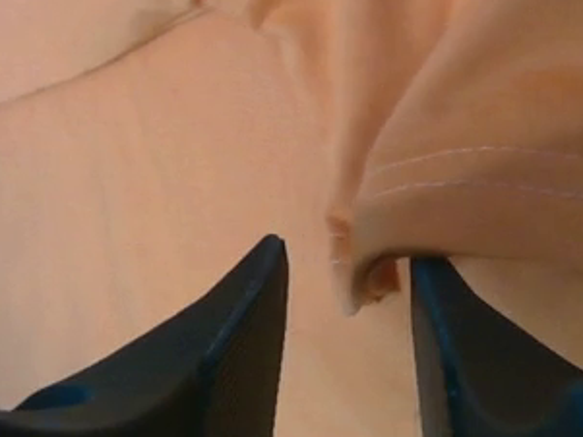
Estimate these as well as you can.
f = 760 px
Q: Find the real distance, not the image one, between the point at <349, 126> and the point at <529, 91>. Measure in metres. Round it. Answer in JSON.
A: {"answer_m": 0.04}
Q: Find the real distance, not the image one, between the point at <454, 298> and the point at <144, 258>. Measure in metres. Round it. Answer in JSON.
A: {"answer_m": 0.15}
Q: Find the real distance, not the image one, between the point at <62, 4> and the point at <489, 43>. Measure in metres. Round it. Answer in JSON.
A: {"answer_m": 0.14}
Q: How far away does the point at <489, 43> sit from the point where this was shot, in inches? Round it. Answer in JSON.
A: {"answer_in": 5}
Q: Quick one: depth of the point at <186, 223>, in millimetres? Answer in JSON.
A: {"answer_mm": 225}
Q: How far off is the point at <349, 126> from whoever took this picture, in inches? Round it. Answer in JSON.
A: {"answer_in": 6}
